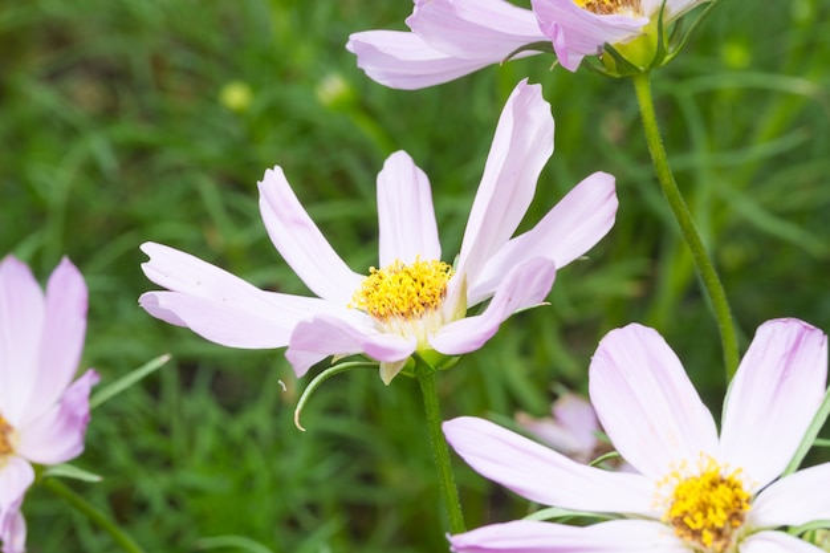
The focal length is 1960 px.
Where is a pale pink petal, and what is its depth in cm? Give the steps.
Pixel: (546, 472)
Edges: (446, 435), (658, 512)
Size in the image = √((658 - 446)² + (512 - 435)²) = 226 px
True size ≈ 3.1 cm
Depth = focal length × true size / size in the image = 1960 × 3.1 / 226 = 26.9 cm
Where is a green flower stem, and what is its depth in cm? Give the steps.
Pixel: (688, 224)
Edges: (635, 76), (736, 368)
Size in the image = √((736 - 635)² + (368 - 76)²) = 309 px
True size ≈ 4.7 cm
Depth = focal length × true size / size in the image = 1960 × 4.7 / 309 = 29.8 cm
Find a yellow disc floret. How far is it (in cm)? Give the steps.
Pixel: (403, 291)
Edges: (352, 305), (451, 275)
Size in the image = √((451 - 352)² + (305 - 275)²) = 103 px
True size ≈ 1.7 cm
Depth = focal length × true size / size in the image = 1960 × 1.7 / 103 = 32.3 cm
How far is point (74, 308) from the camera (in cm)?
34.7
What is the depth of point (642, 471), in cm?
28.2
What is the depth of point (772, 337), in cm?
27.4
